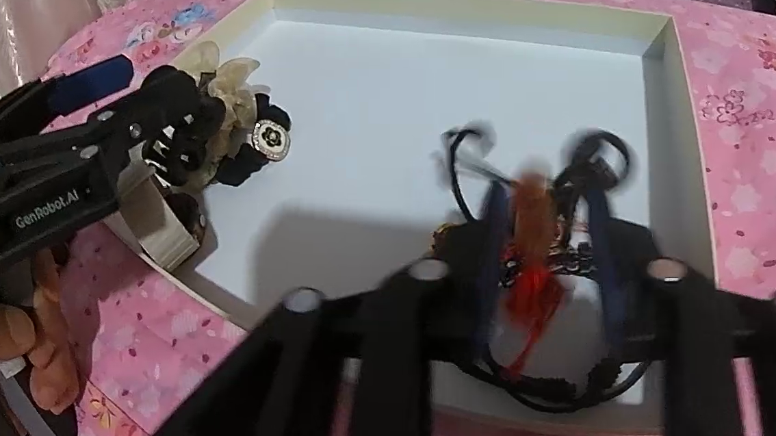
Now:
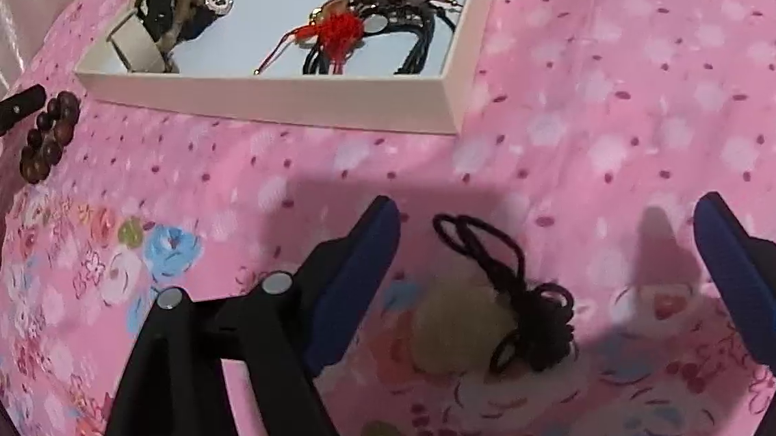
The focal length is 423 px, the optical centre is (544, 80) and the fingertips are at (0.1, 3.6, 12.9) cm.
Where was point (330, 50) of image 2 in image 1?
[518, 312]
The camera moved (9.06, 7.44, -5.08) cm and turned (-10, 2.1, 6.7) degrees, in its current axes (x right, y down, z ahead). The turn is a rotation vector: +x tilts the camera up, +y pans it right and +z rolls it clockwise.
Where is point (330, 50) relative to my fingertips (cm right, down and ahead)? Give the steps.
In image 1: (518, 312)
Lens distortion: too large to triangulate
Estimated depth: about 18.5 cm
Right of the camera: about -10.3 cm
Down from the camera: about -1.4 cm
Offset = (right, down, depth) - fingertips = (-10.3, -1.4, 18.5) - (0.1, 3.6, 12.9) = (-10.4, -5.0, 5.6) cm
Between the fingers? no
